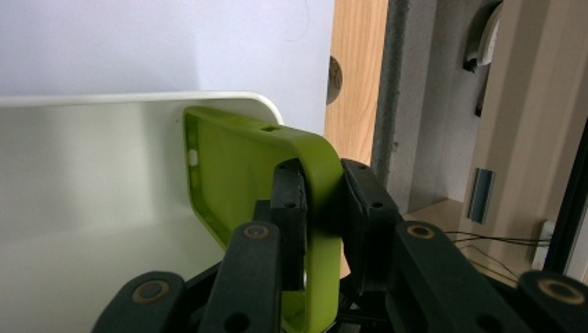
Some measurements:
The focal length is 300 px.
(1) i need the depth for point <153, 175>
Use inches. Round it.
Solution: 8
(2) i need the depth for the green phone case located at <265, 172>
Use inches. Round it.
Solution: 5
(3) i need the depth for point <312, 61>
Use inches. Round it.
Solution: 10
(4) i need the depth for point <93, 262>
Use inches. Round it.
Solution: 7
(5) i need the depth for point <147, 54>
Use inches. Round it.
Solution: 7
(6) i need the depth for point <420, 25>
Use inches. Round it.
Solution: 52
